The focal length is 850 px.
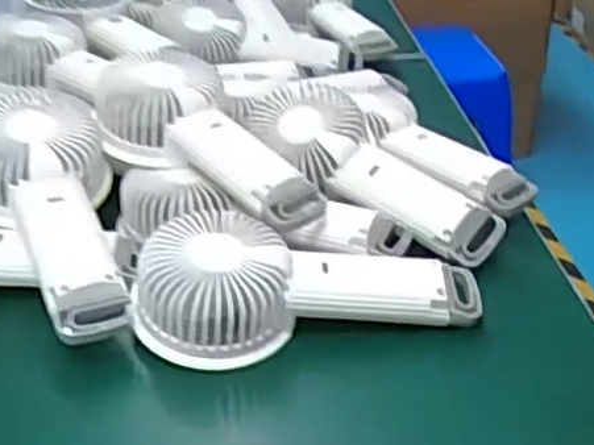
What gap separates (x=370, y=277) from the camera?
0.445m

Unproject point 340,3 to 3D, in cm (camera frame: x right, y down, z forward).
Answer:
(4.1, -20.6, 79.5)

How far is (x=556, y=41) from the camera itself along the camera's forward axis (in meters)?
2.166

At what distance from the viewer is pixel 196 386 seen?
42.8 cm

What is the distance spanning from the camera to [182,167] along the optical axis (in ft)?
1.700

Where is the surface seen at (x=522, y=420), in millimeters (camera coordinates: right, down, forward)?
(108, 95, 404)

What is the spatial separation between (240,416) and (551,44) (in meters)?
1.918

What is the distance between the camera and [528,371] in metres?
0.431

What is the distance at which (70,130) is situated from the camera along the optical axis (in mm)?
502

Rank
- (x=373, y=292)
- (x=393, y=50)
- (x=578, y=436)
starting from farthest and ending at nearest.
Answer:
(x=393, y=50) > (x=373, y=292) > (x=578, y=436)

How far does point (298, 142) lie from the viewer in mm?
527

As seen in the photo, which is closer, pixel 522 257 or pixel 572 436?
pixel 572 436

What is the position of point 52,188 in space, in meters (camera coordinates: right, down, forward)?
(-0.135, -0.018, 0.466)

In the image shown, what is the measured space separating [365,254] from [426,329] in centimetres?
5.2

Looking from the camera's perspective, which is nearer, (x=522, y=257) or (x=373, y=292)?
(x=373, y=292)

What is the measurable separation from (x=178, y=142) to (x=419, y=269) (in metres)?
0.164

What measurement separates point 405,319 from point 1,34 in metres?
0.364

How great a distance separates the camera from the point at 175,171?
519mm

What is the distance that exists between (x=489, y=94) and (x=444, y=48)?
0.390 ft

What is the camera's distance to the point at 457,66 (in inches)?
55.24

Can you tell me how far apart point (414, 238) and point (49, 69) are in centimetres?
28.8

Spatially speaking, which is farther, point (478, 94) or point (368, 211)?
point (478, 94)

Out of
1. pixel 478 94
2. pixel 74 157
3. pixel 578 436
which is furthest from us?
pixel 478 94
